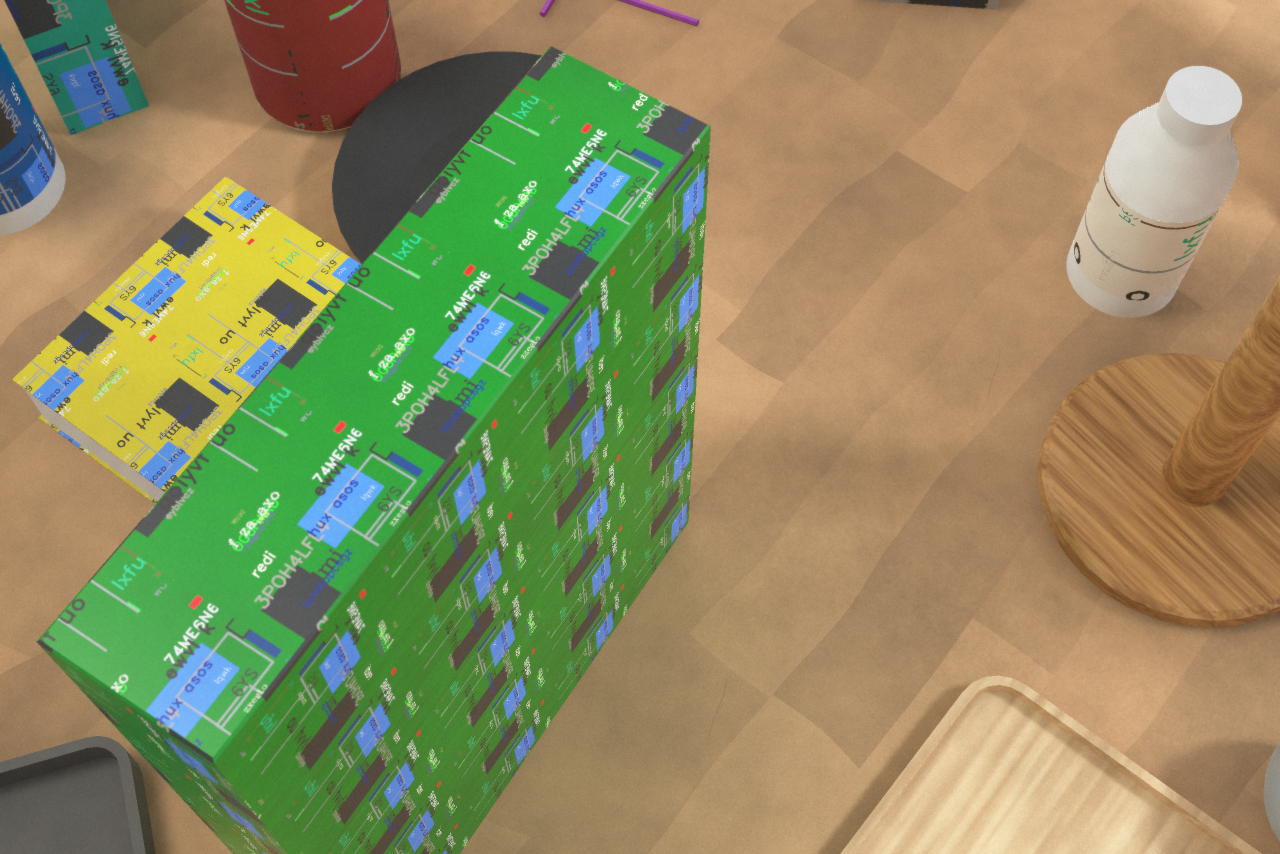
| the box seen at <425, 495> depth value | 16.2 inches |
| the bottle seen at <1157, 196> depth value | 26.5 inches |
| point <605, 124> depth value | 18.3 inches |
